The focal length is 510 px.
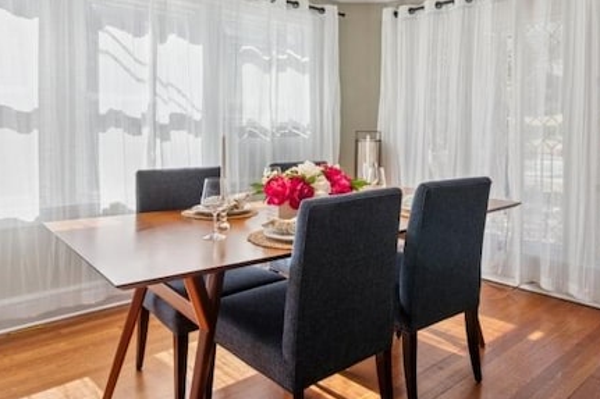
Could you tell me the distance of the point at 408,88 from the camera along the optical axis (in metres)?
4.15

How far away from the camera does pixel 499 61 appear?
11.5 feet

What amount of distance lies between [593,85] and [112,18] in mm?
3006

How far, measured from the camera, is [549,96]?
323 cm

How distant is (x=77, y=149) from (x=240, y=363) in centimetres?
162

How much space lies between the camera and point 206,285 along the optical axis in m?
1.87

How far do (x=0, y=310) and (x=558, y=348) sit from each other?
10.1 ft

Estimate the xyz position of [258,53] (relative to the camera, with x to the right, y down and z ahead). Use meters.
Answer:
(-0.31, -1.10, 3.84)

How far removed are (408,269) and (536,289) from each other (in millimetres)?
1961

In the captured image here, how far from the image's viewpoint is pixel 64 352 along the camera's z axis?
9.19 feet

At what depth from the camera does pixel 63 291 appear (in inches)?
127

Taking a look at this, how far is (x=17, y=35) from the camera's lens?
2911 millimetres

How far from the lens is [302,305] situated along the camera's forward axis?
1.60 m

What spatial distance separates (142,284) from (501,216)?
2905 millimetres

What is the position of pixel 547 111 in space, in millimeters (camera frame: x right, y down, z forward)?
(1667, -590, 3246)

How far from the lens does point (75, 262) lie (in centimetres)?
326

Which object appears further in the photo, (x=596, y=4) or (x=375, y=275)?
(x=596, y=4)

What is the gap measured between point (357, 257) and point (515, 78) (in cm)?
240

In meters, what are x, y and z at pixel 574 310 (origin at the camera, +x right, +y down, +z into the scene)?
(1.78, 0.72, 3.16)

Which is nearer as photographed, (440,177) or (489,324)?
(489,324)

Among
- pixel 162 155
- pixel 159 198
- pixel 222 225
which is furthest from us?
pixel 162 155

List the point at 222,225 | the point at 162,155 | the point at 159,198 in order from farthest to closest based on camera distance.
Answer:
the point at 162,155 > the point at 159,198 > the point at 222,225
